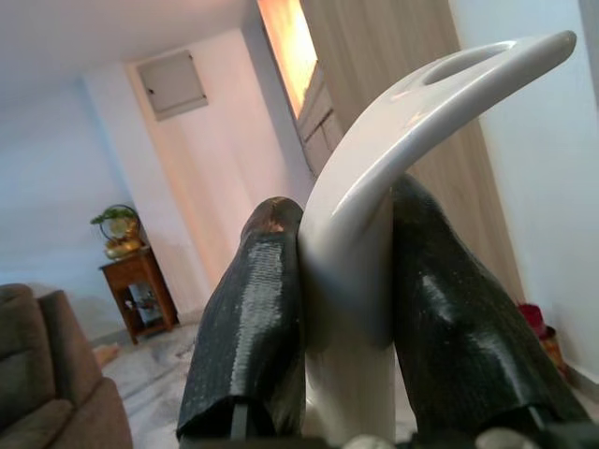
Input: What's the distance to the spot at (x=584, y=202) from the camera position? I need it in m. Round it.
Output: Approx. 0.89 m.
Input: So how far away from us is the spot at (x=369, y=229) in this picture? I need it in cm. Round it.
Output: Approx. 6 cm.
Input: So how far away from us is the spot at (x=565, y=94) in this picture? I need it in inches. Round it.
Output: Approx. 34 in.
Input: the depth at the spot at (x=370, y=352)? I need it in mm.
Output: Approx. 77 mm.
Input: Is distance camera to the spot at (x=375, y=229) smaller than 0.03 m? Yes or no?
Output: No.
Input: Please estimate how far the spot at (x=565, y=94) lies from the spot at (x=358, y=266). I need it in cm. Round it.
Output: Approx. 105 cm.
